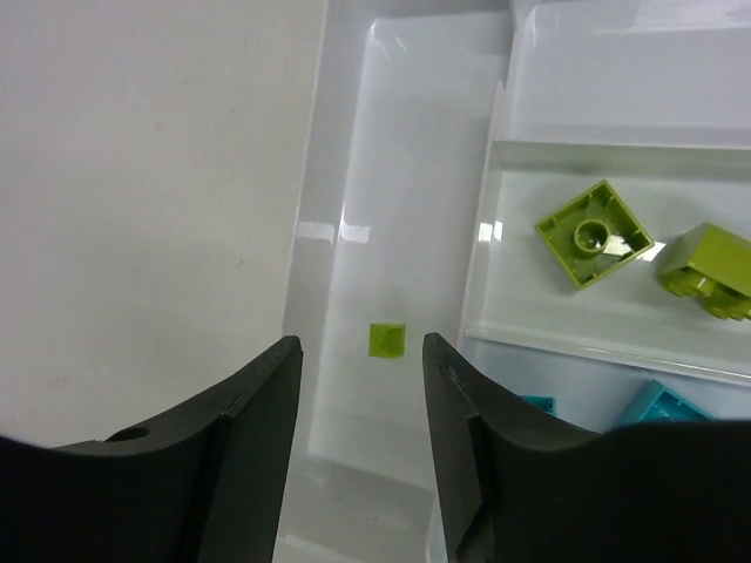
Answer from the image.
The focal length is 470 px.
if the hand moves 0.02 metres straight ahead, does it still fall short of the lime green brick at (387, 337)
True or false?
true
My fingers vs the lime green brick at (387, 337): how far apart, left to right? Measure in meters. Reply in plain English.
My estimate is 0.010 metres to the right.
